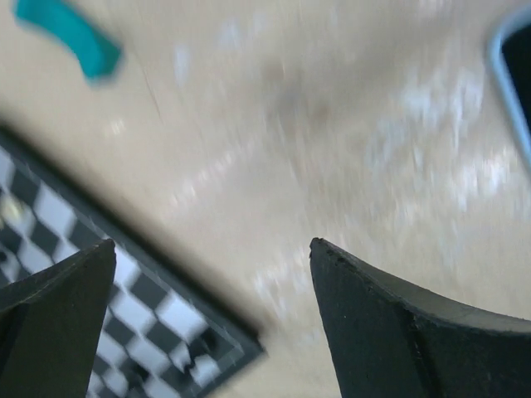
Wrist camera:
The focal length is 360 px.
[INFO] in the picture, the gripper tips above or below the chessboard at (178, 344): Above
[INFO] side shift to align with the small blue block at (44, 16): Left by 0.113 m
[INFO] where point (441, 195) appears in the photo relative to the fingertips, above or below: Above
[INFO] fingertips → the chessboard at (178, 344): 0.198 m
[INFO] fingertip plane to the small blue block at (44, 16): 0.177 m
